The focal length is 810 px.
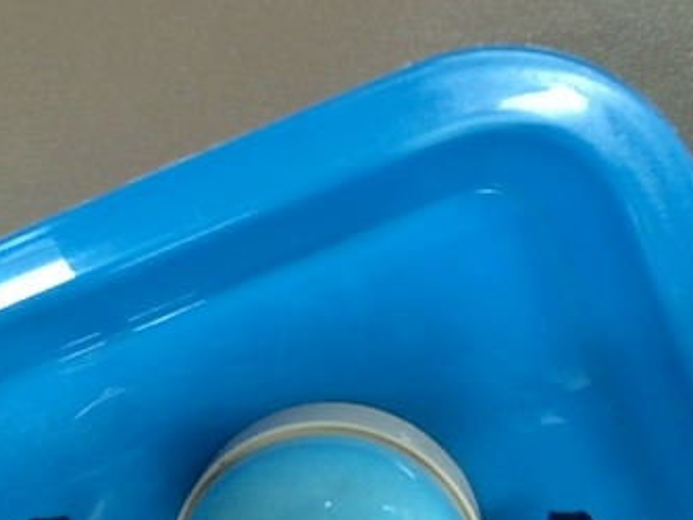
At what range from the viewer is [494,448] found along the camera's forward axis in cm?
16.9

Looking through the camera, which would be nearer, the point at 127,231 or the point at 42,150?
the point at 127,231

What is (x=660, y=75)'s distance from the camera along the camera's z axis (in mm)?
165

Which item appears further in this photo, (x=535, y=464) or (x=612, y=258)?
(x=535, y=464)

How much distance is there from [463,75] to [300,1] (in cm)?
5.1

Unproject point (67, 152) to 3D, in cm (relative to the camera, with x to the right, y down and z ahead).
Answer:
(-6.1, -2.3, 17.5)

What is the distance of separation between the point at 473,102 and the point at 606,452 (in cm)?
8.1

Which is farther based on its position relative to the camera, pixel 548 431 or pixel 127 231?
pixel 548 431

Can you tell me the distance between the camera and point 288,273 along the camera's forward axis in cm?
17.0

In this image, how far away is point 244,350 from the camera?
6.79 inches

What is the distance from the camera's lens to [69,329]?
16.1 centimetres

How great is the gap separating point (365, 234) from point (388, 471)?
0.159ft

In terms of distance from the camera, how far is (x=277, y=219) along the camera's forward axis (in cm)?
14.5

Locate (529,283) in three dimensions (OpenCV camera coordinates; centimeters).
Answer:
(3.8, 0.5, 16.6)

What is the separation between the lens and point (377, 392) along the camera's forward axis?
0.171 metres

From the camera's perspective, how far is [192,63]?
172 millimetres

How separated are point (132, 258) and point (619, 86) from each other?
0.089 m

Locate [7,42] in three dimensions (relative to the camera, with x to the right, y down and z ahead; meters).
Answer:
(-0.074, -0.047, 0.175)

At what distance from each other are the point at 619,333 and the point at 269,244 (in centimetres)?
7.0

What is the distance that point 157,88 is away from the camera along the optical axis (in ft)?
0.568

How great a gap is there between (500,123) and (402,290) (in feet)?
0.151
